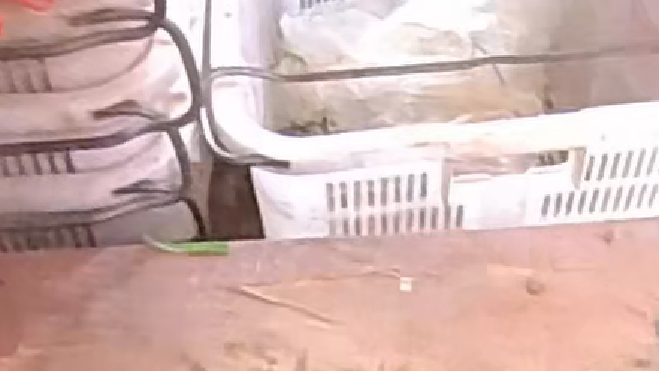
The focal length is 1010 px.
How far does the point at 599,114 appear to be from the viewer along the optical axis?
2.598 feet

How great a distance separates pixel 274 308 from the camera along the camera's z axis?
2.245ft

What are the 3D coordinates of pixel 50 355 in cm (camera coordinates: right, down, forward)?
(-17.3, 10.5, 67.1)

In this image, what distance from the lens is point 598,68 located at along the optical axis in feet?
4.037

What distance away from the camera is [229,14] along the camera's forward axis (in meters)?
0.917

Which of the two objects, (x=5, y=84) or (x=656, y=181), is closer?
(x=5, y=84)

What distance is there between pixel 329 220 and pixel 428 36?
37.7 cm

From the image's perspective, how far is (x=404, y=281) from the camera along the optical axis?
68.9 cm

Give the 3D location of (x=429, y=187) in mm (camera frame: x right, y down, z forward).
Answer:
(85, 2, 855)

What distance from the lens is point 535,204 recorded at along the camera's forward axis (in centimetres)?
88.3

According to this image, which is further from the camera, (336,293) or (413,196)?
(413,196)

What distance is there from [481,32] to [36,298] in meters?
0.647

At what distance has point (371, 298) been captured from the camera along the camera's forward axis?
0.684m

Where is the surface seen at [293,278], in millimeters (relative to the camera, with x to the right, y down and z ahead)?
(-23, 62, 698)

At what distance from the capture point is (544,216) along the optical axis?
2.908ft

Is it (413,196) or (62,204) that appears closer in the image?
(62,204)

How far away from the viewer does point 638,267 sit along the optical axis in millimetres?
686

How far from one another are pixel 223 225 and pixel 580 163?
0.526 meters

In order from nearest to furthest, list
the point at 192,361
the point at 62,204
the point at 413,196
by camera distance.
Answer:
1. the point at 192,361
2. the point at 62,204
3. the point at 413,196

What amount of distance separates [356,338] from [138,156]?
0.240 metres

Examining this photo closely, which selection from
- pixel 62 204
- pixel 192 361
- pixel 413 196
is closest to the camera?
pixel 192 361

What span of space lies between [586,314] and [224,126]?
0.314 meters

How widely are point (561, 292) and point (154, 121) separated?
0.306 m
